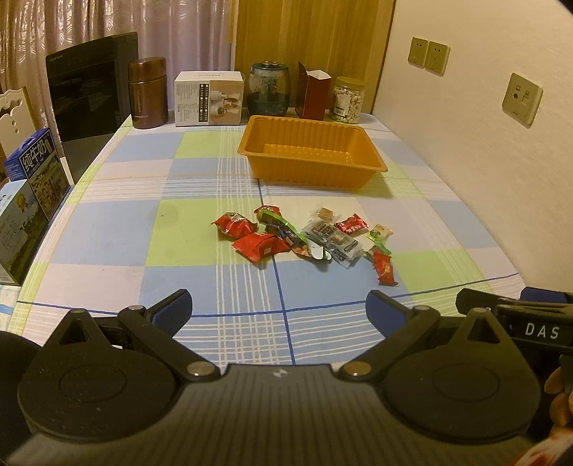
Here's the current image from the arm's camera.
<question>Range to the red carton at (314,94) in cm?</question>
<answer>71</answer>
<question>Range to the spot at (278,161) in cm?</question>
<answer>47</answer>
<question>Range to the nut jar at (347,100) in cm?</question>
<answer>75</answer>
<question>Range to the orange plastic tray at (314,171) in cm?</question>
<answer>48</answer>
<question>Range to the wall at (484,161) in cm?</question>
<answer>46</answer>
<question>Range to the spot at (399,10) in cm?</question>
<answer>61</answer>
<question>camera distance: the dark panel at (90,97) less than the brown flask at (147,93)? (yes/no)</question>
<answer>No</answer>
